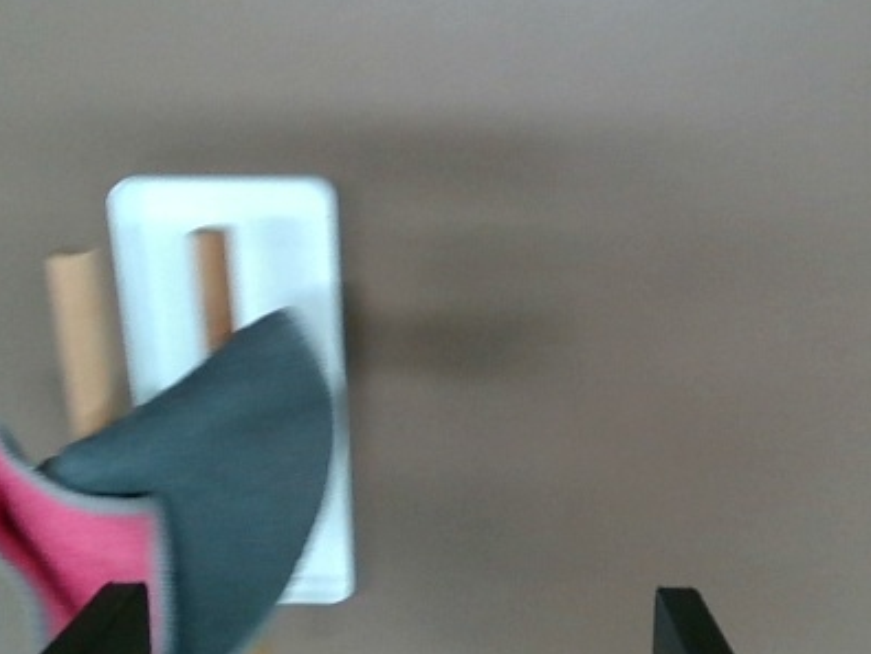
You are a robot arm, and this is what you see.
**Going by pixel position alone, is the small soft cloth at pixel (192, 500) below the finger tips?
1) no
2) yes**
1) no

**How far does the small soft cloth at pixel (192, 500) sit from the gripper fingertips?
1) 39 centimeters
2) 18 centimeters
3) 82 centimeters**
2) 18 centimeters

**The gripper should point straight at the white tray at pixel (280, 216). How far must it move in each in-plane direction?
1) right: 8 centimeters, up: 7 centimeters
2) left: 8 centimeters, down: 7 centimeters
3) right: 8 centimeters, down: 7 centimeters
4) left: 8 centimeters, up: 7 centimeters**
4) left: 8 centimeters, up: 7 centimeters

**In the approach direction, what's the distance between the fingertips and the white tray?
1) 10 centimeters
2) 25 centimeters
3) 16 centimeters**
2) 25 centimeters

